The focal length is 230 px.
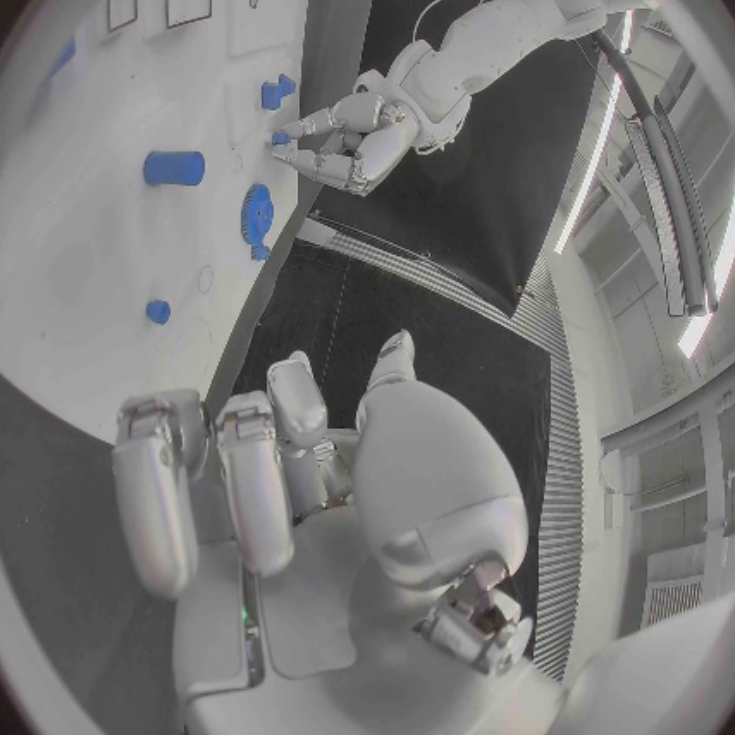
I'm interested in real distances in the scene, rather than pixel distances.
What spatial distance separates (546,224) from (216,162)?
1.22 metres

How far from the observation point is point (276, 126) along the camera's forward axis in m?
0.22

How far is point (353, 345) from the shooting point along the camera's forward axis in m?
0.86

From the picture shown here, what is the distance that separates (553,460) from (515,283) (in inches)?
29.87

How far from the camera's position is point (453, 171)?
2.532 ft

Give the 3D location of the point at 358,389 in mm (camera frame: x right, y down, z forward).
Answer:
(-30, 63, 813)

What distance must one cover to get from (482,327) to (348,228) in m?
0.73

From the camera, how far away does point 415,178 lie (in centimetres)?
82.3

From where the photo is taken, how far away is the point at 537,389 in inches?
37.80

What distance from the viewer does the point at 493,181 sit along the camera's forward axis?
0.75 meters

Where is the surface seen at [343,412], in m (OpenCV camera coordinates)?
(-0.083, 0.123, 0.787)

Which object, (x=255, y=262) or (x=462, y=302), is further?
(x=462, y=302)

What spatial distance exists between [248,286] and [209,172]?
0.521 feet

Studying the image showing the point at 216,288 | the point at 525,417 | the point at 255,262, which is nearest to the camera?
the point at 216,288

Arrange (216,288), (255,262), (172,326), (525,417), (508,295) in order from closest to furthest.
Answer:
(172,326) < (216,288) < (255,262) < (525,417) < (508,295)

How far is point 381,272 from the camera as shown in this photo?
3.173 feet

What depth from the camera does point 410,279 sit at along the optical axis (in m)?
1.07

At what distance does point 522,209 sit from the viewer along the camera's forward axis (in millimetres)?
790

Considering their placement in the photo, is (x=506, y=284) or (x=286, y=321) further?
(x=506, y=284)

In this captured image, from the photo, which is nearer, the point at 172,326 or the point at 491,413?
the point at 172,326

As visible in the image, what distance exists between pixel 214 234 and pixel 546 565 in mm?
1394

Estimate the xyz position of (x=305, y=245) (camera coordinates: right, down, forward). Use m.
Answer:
(-0.271, -0.426, 0.940)

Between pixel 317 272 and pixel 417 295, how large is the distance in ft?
1.41
